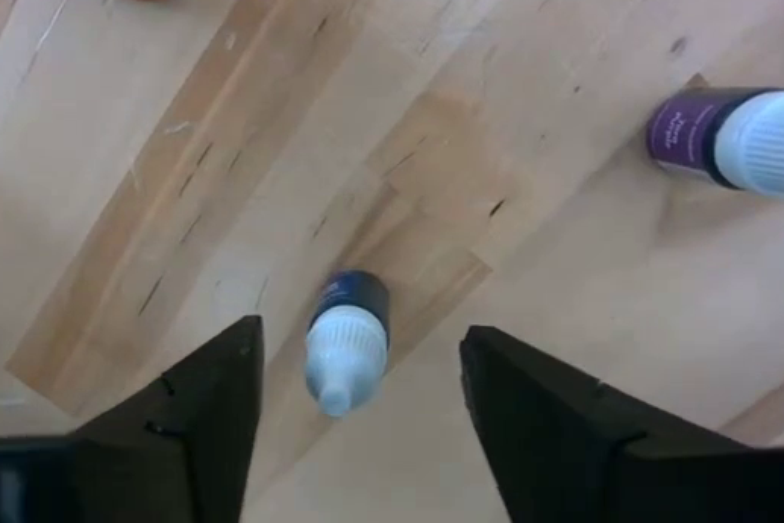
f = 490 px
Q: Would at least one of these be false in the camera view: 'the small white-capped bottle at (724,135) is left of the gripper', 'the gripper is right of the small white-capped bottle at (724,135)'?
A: Yes
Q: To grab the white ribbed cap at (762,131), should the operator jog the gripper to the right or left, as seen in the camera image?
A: Right
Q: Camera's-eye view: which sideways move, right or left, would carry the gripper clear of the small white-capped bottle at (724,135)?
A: Left
